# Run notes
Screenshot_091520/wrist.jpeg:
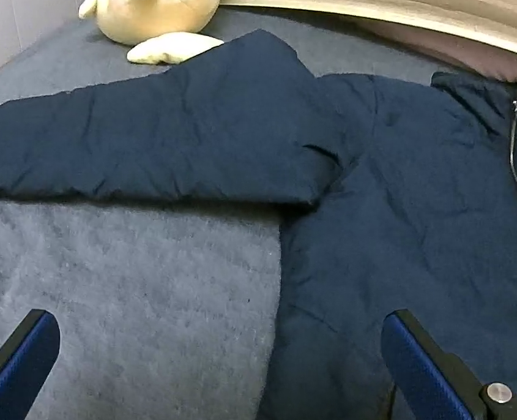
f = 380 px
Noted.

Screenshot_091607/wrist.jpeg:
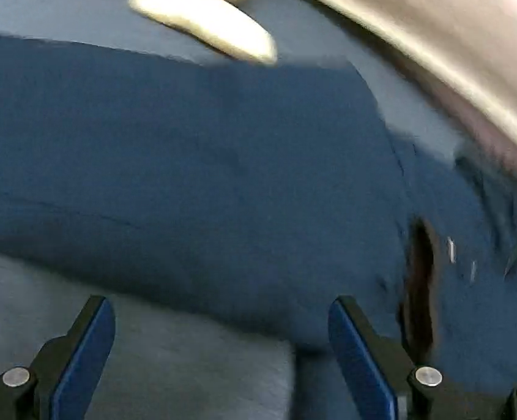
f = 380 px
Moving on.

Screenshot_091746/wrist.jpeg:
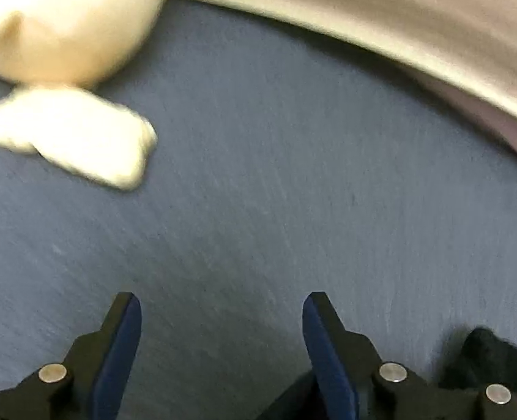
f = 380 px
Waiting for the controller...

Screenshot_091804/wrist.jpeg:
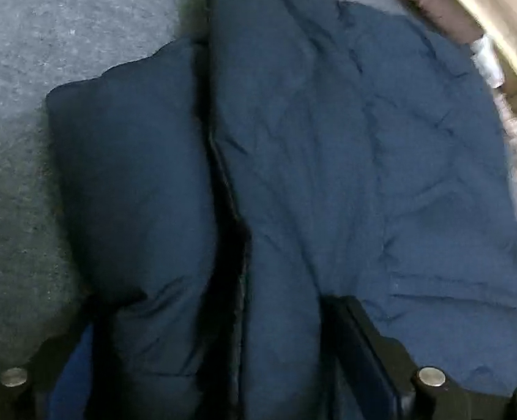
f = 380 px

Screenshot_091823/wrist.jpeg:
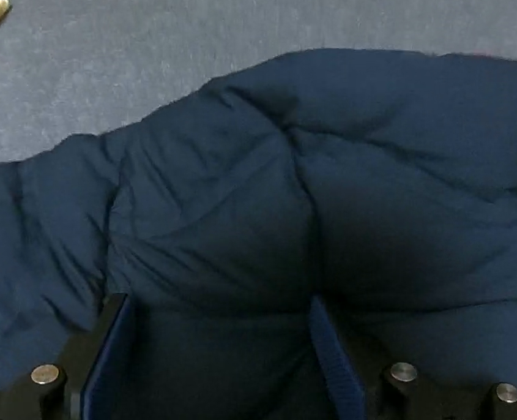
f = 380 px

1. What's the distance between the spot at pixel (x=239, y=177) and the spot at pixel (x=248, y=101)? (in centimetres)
Somewhere around 3.2 centimeters.
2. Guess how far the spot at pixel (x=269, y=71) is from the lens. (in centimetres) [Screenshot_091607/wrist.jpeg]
20.3 centimeters.
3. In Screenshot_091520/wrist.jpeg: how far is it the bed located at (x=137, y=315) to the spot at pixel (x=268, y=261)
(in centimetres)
I'd say 8.7 centimeters.
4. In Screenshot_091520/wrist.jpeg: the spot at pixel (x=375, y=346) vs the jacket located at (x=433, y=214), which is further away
Looks like the jacket located at (x=433, y=214).
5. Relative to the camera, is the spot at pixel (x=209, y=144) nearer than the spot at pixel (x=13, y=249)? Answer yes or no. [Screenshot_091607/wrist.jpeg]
no
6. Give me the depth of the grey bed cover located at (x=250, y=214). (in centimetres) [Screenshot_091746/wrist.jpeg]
22.1 centimeters from the camera.
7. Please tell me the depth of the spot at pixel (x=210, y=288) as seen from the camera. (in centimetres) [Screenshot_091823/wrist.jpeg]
Around 11.9 centimeters.
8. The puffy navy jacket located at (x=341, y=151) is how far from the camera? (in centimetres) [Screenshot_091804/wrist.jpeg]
Estimated at 14.4 centimeters.
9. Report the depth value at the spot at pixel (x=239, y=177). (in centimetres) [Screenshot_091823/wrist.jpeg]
That's 13.3 centimeters.
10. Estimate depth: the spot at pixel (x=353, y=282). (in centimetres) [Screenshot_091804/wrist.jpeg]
Its depth is about 13.9 centimeters.
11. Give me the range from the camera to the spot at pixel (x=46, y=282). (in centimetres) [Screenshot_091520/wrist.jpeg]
It's roughly 19.7 centimeters from the lens.
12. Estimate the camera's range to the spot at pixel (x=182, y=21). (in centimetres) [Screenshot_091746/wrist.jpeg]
It's about 30.6 centimeters away.
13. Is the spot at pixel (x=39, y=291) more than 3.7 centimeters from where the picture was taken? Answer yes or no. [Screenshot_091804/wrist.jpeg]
yes
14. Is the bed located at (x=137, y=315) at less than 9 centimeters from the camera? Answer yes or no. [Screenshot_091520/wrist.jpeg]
no
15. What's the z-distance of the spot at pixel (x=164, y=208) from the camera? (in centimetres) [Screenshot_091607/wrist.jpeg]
It's about 15.7 centimeters away.
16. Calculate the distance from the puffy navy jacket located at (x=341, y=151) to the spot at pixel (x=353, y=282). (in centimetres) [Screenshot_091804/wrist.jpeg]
That's roughly 5.0 centimeters.
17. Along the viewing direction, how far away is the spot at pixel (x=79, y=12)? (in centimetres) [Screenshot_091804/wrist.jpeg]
Close to 11.7 centimeters.
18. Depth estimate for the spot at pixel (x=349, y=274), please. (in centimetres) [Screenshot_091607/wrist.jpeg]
Its depth is about 17.3 centimeters.
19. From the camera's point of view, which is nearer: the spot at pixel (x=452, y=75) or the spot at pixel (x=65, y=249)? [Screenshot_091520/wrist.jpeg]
The spot at pixel (x=65, y=249), I think.
